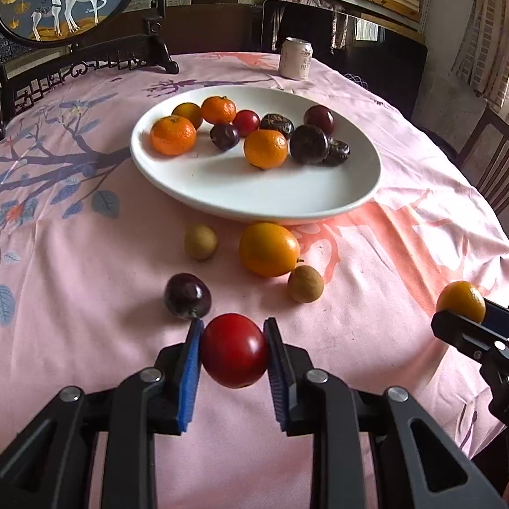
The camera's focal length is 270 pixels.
To fit around the dark plum seen at (187, 295), the fingers should spread 2.8 centimetres.
The camera's distance to the drink can seen at (295, 59) comes out to 42.8 centimetres.
Out of the white oval plate seen at (276, 192) and the dark plum seen at (187, 295), the one further from the camera is the white oval plate.
The straight-line distance between the white oval plate seen at (276, 192) and the red round fruit seen at (234, 351) is 16.6 centimetres.
